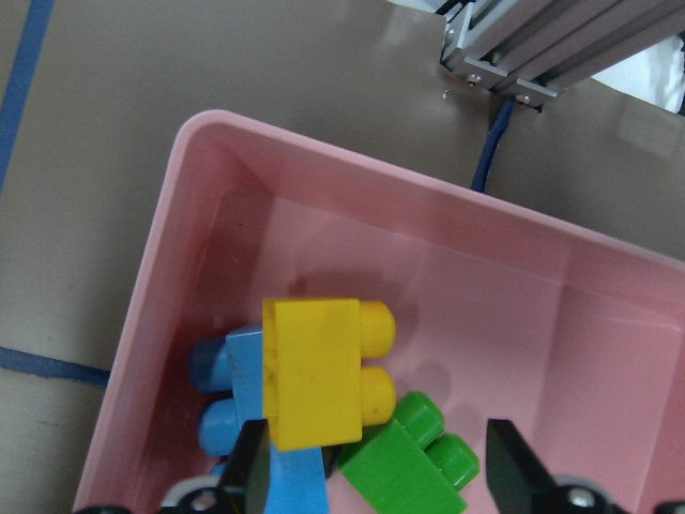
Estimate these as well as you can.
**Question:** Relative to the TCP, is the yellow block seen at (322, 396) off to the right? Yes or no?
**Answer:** No.

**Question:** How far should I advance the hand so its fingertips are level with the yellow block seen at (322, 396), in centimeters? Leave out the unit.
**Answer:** 5.4

